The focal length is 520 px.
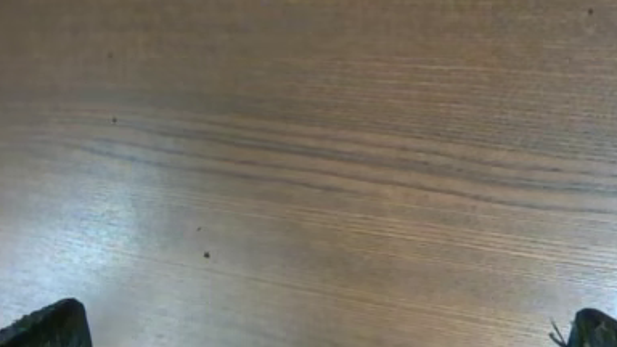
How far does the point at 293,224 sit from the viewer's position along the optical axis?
0.315m

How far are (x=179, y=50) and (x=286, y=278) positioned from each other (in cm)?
15.3

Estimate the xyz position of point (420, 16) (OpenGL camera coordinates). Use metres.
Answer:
(0.055, 0.078, -0.252)

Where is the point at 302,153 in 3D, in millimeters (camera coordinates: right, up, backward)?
(-3, 12, -298)

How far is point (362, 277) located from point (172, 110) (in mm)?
152

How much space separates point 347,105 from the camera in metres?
0.280

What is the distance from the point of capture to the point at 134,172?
1.137 feet

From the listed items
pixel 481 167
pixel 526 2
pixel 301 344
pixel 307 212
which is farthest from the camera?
pixel 301 344

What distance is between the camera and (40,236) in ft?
1.304

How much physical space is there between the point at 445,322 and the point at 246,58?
187 mm

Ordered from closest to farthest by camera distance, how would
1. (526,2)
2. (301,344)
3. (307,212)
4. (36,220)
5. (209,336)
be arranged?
1. (526,2)
2. (307,212)
3. (301,344)
4. (209,336)
5. (36,220)

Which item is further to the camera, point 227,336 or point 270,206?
point 227,336

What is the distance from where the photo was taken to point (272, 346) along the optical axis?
350 millimetres

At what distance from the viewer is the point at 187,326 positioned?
0.372 metres

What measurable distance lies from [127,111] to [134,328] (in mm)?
163

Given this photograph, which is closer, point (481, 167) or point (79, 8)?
point (481, 167)

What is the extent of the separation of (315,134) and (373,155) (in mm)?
35

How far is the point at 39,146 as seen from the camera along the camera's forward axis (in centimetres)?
37.0

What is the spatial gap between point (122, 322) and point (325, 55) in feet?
0.832

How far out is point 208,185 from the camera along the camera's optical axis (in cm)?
32.9

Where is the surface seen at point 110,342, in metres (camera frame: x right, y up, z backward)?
(-0.148, -0.127, -0.406)

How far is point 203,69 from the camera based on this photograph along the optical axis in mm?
305

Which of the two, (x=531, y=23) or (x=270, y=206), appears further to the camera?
(x=270, y=206)
